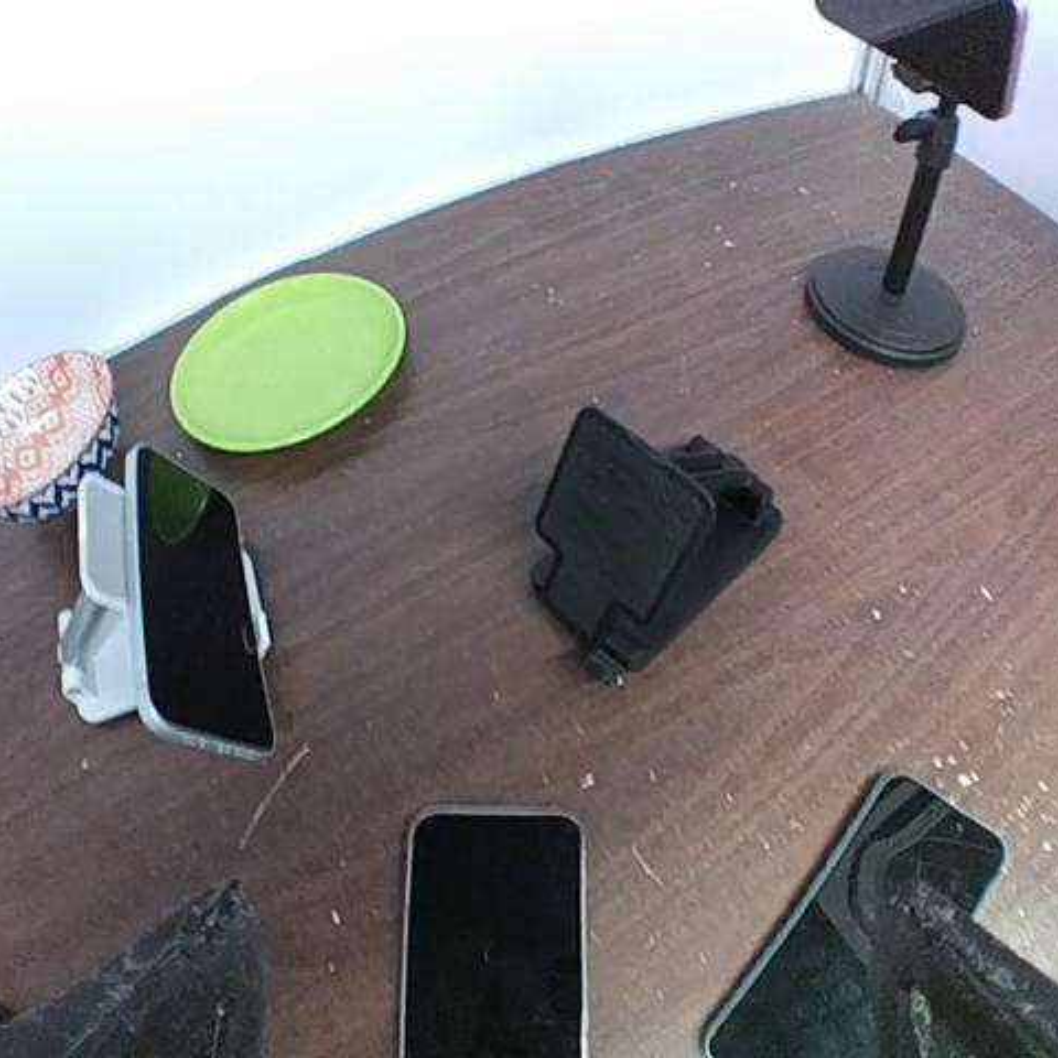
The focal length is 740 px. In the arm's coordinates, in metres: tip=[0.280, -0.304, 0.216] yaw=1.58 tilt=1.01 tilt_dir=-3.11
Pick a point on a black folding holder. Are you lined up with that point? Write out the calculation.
Black folding holder: at (646, 530)
Spot straight below the gripper: (583, 968)
Offset right in the picture ≈ 0.025 m
Offset up in the picture ≈ 0.155 m
Picture right, in the arm's axes = (cos(yaw), sin(yaw)) = (cos(1.58), sin(1.58)) = (-0.009, 1.000)
Picture up, in the arm's axes = (-sin(yaw), cos(yaw)) = (-1.000, -0.009)
Move = offset right × picture right + offset up × picture up = 0.025 × (-0.009, 1.000) + 0.155 × (-1.000, -0.009) = (-0.155, 0.024) m
Goal = tip + move = (0.280, -0.304) + (-0.155, 0.024) = (0.125, -0.280) m
Length of the move = √((-0.155)² + 0.024²) = 0.157 m
Lined up (within 0.02 m)? 0.157 ≥ 0.02, so no
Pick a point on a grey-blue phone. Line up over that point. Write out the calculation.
Grey-blue phone: at (799, 1003)
Spot straight below the gripper: (583, 968)
Offset right in the picture ≈ 0.085 m
Offset up in the picture ≈ -0.020 m
Picture right, in the arm's axes = (cos(yaw), sin(yaw)) = (cos(1.58), sin(1.58)) = (-0.009, 1.000)
Picture up, in the arm's axes = (-sin(yaw), cos(yaw)) = (-1.000, -0.009)
Move = offset right × picture right + offset up × picture up = 0.085 × (-0.009, 1.000) + (-0.020) × (-1.000, -0.009) = (0.019, 0.085) m
Goal = tip + move = (0.280, -0.304) + (0.019, 0.085) = (0.299, -0.219) m
Length of the move = √(0.019² + 0.085²) = 0.087 m
Lined up before moving (within 0.02 m)? 0.087 ≥ 0.02, so no
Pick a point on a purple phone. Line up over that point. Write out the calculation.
Purple phone: at (962, 45)
Spot straight below the gripper: (583, 968)
Offset right in the picture ≈ 0.182 m
Offset up in the picture ≈ 0.328 m
Picture right, in the arm's axes = (cos(yaw), sin(yaw)) = (cos(1.58), sin(1.58)) = (-0.009, 1.000)
Picture up, in the arm's axes = (-sin(yaw), cos(yaw)) = (-1.000, -0.009)
Move = offset right × picture right + offset up × picture up = 0.182 × (-0.009, 1.000) + 0.328 × (-1.000, -0.009) = (-0.330, 0.179) m
Goal = tip + move = (0.280, -0.304) + (-0.330, 0.179) = (-0.050, -0.125) m
Length of the move = √((-0.330)² + 0.179²) = 0.375 m
Lined up before moving (within 0.02 m)? 0.375 ≥ 0.02, so no
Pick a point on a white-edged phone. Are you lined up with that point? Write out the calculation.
White-edged phone: at (494, 876)
Spot straight below the gripper: (583, 968)
Offset right in the picture ≈ -0.036 m
Offset up in the picture ≈ 0.037 m
Picture right, in the arm's axes = (cos(yaw), sin(yaw)) = (cos(1.58), sin(1.58)) = (-0.009, 1.000)
Picture up, in the arm's axes = (-sin(yaw), cos(yaw)) = (-1.000, -0.009)
Move = offset right × picture right + offset up × picture up = -0.036 × (-0.009, 1.000) + 0.037 × (-1.000, -0.009) = (-0.037, -0.036) m
Goal = tip + move = (0.280, -0.304) + (-0.037, -0.036) = (0.243, -0.340) m
Length of the move = √((-0.037)² + (-0.036)²) = 0.052 m
Lined up (within 0.02 m)? 0.052 ≥ 0.02, so no
